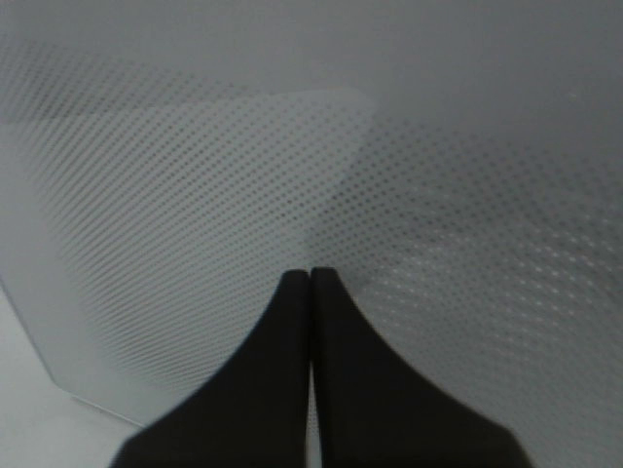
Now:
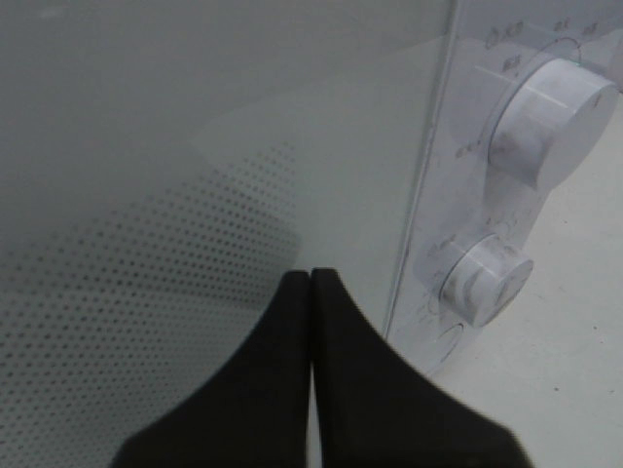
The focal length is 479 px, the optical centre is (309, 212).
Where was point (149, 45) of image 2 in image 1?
out of view
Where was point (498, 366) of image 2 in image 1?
out of view
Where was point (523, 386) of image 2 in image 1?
out of view
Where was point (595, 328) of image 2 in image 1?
out of view
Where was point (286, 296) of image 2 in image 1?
on the gripper
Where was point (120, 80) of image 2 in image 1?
out of view
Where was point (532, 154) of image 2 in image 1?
out of view
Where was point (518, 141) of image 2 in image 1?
out of view
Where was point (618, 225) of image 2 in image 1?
out of view
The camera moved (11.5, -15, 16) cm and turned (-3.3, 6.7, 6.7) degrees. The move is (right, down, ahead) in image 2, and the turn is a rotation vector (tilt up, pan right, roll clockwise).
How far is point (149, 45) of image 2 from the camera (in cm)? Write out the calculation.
Match in image 1: out of view, so can't triangulate
Depth ≈ 7.2 cm
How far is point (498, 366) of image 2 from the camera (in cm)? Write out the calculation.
Match in image 1: out of view, so can't triangulate
Depth ≈ 29.7 cm
